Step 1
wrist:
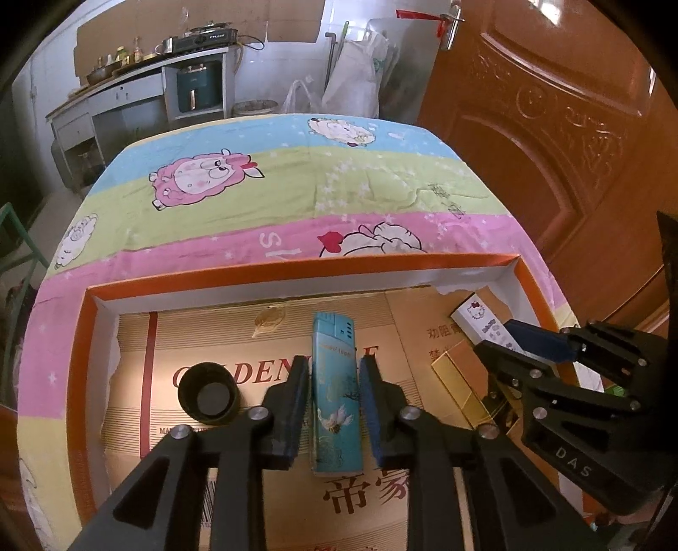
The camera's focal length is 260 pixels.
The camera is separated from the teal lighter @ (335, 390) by 114 mm.
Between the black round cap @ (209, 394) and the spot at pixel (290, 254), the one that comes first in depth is the black round cap @ (209, 394).
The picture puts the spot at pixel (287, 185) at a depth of 217 mm.
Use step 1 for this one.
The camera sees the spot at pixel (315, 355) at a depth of 123 mm.
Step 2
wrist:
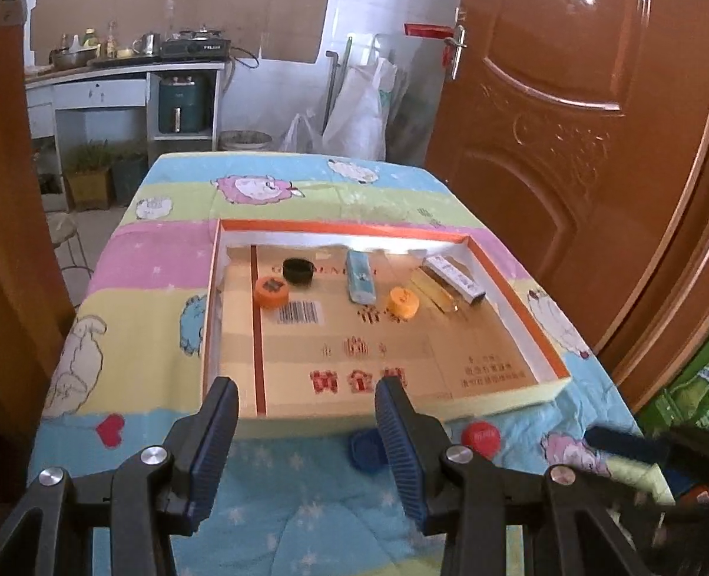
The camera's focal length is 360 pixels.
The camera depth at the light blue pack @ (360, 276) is 341 mm.
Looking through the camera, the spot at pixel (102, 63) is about 1071 mm away.
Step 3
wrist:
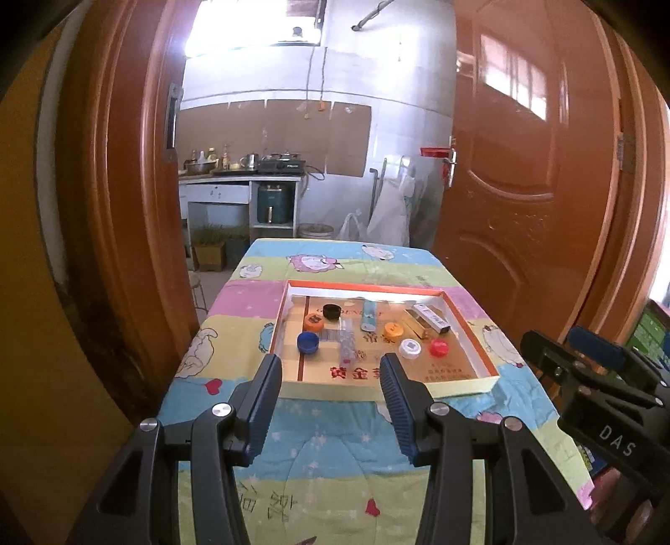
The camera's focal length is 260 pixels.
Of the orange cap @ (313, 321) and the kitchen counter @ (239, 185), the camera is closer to the orange cap.
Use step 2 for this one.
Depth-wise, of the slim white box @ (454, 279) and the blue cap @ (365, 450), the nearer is the blue cap.
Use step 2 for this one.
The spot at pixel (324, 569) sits 156 mm from the camera.
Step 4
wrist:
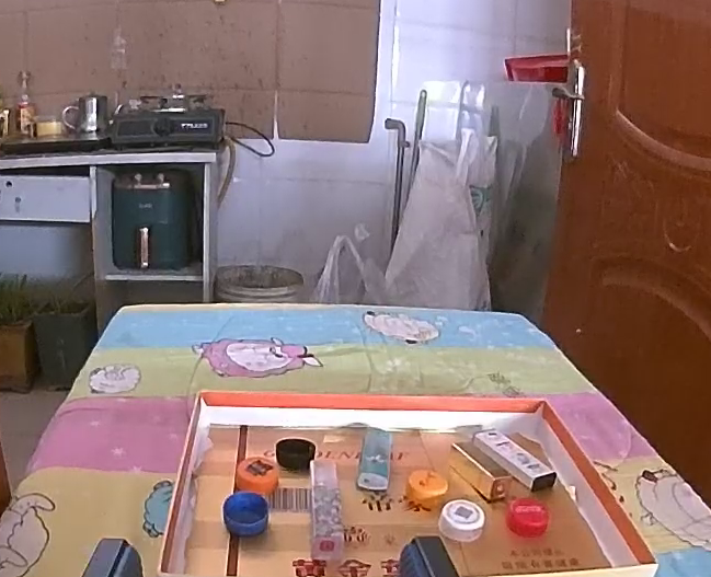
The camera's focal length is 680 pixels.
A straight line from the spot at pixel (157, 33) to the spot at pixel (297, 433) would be 1984 mm long.
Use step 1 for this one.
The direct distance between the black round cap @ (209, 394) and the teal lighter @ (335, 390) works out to 61 mm.
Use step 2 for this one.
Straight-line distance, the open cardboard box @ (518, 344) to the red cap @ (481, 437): 138 mm.
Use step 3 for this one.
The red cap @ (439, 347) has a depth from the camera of 352 mm.
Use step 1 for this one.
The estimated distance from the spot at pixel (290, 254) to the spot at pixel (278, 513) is 155 mm.
